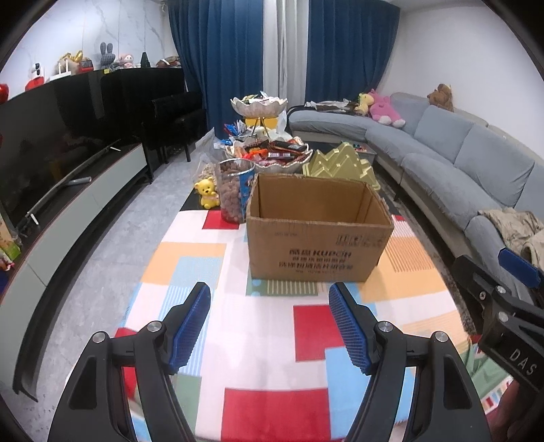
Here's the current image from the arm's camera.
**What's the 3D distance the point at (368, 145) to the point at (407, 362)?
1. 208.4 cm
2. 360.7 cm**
1

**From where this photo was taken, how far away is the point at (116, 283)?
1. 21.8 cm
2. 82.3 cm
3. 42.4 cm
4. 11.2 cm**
2

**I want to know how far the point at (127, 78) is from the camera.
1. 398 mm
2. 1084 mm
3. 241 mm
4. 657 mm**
2

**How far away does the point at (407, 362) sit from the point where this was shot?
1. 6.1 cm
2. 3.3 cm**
1

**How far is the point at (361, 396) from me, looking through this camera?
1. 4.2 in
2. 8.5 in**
2

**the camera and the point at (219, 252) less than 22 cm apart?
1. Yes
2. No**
2

